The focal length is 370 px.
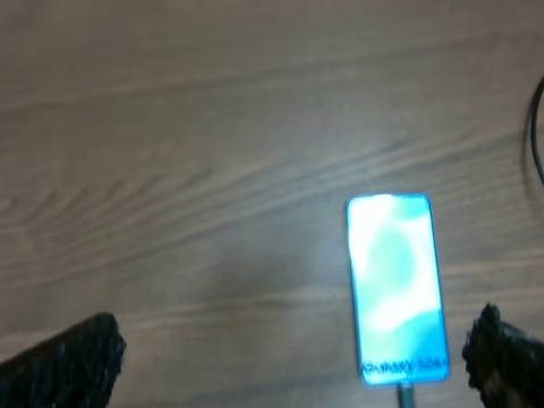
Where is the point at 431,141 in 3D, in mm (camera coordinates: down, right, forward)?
(-60, 151, 338)

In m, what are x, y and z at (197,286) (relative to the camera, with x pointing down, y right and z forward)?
(0.072, -0.064, 0.329)

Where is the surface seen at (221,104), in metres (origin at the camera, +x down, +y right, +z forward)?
(-0.095, -0.047, 0.359)

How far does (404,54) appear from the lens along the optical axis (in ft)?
1.168

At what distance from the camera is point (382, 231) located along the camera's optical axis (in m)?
0.318

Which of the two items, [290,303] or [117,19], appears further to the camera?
[117,19]

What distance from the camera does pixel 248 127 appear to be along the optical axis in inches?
13.89

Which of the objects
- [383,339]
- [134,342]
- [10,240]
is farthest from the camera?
[10,240]

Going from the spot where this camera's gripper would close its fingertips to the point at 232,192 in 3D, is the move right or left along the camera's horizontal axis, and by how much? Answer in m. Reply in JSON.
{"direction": "left", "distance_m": 0.042}

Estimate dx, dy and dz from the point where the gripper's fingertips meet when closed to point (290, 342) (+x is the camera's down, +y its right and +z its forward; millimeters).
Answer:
(85, 10, 219)

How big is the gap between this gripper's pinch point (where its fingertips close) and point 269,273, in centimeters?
23.3

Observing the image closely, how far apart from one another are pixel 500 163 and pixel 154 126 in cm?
32.9

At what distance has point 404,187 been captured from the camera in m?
0.332

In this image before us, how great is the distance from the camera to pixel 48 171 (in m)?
0.358

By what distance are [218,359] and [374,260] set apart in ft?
0.520

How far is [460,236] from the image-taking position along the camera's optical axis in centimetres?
32.0

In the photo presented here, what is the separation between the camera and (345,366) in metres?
0.308

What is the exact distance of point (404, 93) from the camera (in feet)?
1.143

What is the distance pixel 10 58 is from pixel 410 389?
0.486 m

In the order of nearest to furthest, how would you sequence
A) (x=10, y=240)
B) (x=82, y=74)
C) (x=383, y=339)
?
(x=383, y=339)
(x=10, y=240)
(x=82, y=74)

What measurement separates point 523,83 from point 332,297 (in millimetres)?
281

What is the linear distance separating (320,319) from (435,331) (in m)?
0.098

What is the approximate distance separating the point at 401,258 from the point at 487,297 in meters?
0.085

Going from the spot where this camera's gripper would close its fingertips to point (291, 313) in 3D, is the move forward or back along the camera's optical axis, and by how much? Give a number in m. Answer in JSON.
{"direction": "forward", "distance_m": 0.224}

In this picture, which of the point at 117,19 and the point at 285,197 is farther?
the point at 117,19

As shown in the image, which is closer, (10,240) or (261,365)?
(261,365)

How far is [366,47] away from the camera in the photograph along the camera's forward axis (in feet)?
1.181
